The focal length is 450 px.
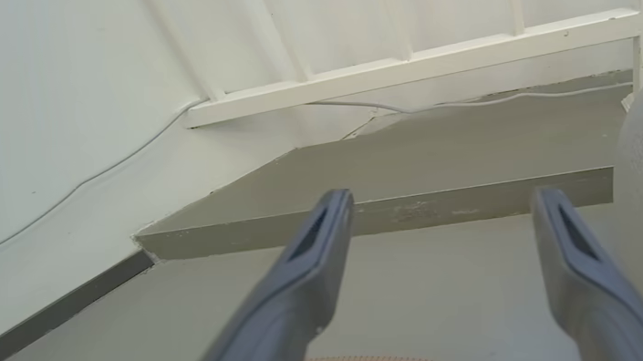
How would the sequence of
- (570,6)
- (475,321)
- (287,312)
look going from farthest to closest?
(570,6) → (475,321) → (287,312)

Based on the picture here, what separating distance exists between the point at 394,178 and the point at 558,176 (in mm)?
287

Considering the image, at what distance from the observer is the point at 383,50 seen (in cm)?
98.8

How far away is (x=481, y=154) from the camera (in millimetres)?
754

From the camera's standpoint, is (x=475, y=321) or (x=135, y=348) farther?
(x=135, y=348)

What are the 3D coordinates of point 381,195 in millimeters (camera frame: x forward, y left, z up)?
(774, -106, -27)

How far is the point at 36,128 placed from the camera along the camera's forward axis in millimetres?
858

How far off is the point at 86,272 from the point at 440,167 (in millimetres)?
716

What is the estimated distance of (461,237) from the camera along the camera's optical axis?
709 mm

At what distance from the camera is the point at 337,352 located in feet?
2.094

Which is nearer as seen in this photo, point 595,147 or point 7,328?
point 595,147

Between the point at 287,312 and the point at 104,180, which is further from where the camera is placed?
the point at 104,180

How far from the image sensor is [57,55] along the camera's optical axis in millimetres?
833

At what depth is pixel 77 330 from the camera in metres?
0.945

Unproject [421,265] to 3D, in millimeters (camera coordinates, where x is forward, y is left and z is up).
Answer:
(698, -159, -137)

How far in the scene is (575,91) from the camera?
77.8 cm

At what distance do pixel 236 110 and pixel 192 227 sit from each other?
0.241 meters

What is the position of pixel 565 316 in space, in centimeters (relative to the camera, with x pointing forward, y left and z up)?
(7.7, -4.6, -2.6)

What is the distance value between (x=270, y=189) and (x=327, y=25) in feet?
1.255

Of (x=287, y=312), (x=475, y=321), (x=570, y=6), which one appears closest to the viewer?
(x=287, y=312)

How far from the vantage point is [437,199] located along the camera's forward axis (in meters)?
0.726

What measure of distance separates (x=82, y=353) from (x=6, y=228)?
9.98 inches

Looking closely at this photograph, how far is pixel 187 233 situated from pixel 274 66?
0.381 metres
